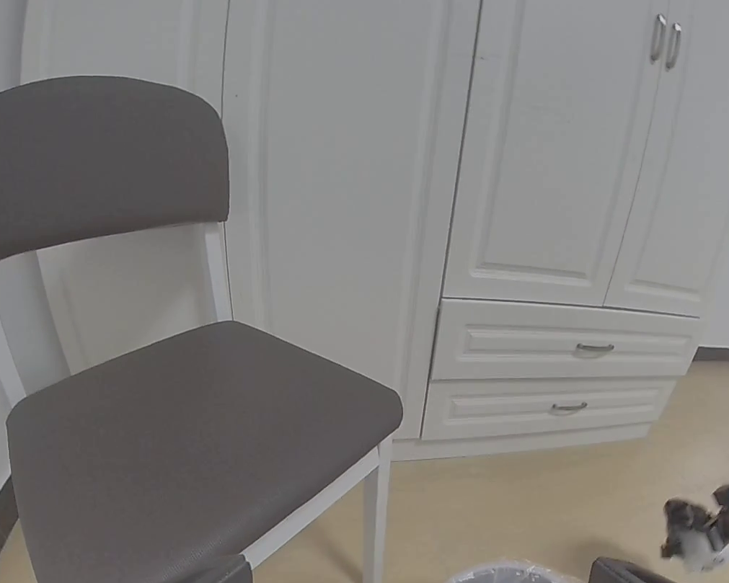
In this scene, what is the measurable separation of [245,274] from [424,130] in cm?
39.6

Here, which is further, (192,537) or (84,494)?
(84,494)

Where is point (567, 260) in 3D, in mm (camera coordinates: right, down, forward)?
(418, -80, 724)

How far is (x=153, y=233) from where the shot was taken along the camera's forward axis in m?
0.64

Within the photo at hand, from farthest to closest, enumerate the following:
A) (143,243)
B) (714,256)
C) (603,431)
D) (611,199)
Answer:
1. (603,431)
2. (714,256)
3. (611,199)
4. (143,243)

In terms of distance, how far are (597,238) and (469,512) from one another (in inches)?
26.38

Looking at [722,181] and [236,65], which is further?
[722,181]

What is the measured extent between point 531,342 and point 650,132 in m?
0.53

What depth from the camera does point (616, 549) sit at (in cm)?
57.8

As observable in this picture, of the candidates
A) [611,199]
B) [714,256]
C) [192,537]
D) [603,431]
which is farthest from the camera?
[603,431]

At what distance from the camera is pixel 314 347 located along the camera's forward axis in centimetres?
74.2

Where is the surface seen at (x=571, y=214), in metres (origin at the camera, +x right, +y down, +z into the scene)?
(0.404, -0.170, 0.690)

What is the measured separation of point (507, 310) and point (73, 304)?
0.87 meters

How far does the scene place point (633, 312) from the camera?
0.76m

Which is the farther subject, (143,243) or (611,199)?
(611,199)

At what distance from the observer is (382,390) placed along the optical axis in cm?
42.3

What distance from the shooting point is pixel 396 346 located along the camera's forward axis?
0.76m

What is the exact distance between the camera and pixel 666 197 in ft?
2.25

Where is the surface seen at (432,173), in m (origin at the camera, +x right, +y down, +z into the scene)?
(0.113, -0.209, 0.653)

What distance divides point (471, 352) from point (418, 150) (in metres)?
0.41

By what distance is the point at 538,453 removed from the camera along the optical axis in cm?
90.1

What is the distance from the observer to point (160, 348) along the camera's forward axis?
0.50 metres

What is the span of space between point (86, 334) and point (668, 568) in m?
1.35
